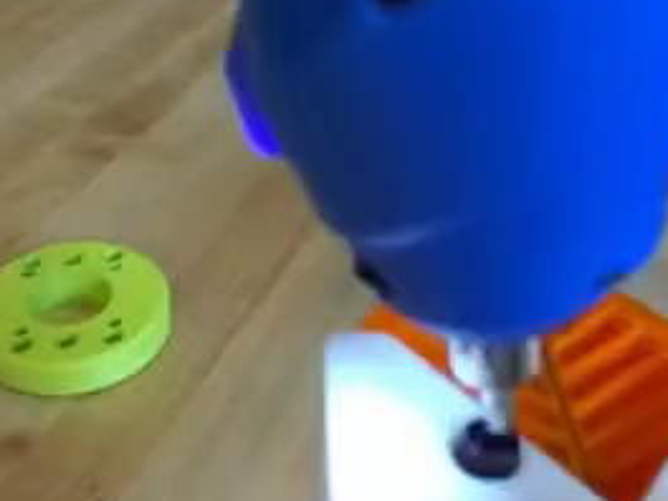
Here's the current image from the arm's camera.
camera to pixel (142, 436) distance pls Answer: Approximately 37.2 centimetres.
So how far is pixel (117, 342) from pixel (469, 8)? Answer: Approximately 34.3 centimetres.
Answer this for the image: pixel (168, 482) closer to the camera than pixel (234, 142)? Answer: Yes.
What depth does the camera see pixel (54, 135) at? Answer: Approximately 56.0 centimetres.
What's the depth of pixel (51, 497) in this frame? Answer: Approximately 34.8 centimetres.
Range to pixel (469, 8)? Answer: Approximately 6.8 centimetres.
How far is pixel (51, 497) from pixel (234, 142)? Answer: Approximately 26.8 centimetres.
